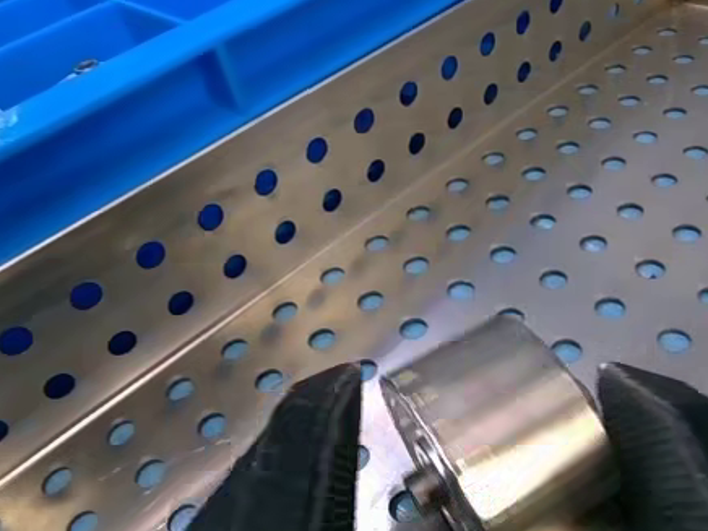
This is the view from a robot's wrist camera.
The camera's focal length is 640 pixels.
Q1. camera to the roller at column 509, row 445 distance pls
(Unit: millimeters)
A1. 85 millimeters

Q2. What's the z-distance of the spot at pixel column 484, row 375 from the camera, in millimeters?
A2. 94 millimeters

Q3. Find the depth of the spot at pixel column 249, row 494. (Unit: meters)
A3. 0.068 meters

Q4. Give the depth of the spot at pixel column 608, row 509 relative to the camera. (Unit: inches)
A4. 3.6 inches

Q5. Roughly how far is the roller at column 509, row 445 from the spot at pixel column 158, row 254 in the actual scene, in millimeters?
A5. 87 millimeters

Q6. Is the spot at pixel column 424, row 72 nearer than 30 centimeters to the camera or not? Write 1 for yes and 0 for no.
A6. 1

